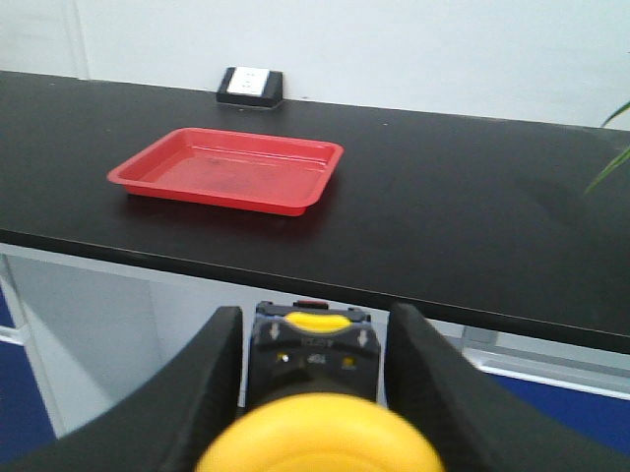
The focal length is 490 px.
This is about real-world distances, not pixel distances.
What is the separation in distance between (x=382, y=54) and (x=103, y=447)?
46.52 inches

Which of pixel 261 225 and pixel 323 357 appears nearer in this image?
pixel 323 357

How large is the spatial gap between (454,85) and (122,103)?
79.1cm

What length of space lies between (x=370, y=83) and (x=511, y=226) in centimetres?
61.4

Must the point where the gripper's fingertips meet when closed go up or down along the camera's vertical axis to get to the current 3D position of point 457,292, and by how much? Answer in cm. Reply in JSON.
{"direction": "down", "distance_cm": 5.4}

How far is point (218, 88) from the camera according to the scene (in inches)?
47.58

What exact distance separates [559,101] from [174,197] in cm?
88.7

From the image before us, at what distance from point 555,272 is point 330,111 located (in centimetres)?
70.4

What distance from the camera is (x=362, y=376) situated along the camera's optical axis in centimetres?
8.5

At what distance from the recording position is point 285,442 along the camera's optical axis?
0.215ft

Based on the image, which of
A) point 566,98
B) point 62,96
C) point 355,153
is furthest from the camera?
point 62,96

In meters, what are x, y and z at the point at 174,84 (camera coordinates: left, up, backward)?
(0.375, 0.370, -1.320)

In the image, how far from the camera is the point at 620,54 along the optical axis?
103.8cm

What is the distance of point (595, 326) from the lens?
52.6cm

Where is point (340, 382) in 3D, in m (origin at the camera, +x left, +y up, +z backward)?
(-0.004, -0.028, -0.083)

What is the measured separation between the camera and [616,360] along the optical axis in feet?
1.756

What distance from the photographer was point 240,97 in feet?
3.905

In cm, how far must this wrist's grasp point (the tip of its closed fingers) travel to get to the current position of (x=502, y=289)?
51.2

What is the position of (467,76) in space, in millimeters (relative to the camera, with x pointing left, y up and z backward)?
(-354, 336, -1132)

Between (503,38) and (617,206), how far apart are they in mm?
492

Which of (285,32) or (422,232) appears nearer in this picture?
(422,232)

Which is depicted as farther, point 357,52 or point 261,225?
point 357,52

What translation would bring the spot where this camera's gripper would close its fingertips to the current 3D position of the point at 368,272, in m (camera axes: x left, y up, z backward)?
(-0.067, -0.034, -0.476)

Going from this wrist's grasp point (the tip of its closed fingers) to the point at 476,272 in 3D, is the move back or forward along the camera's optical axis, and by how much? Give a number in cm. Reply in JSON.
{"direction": "forward", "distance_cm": 48.7}

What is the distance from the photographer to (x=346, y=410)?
0.074 meters

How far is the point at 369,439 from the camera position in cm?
6.7

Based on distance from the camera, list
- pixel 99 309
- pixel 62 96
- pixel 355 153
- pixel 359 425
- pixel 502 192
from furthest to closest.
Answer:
pixel 62 96, pixel 99 309, pixel 355 153, pixel 502 192, pixel 359 425
